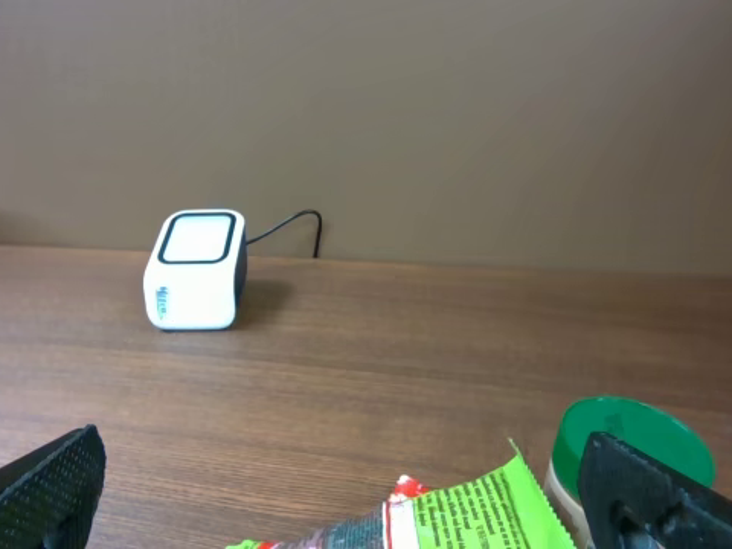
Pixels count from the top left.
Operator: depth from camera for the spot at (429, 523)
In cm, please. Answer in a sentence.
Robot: The camera is separated from the spot at (429, 523) by 23.3 cm.
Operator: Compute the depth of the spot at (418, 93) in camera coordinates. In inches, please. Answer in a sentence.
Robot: The distance from the camera to the spot at (418, 93) is 21.7 in.
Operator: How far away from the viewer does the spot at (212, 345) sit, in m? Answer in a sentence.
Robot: Measured from the camera, the spot at (212, 345) is 0.467 m away.
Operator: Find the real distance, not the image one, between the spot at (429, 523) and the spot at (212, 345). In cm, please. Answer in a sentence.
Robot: The distance of the spot at (429, 523) from the spot at (212, 345) is about 29.8 cm.
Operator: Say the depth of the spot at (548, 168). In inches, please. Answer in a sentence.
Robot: The estimated depth of the spot at (548, 168) from the camera is 22.6 in.
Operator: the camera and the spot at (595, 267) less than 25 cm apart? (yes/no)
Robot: No.
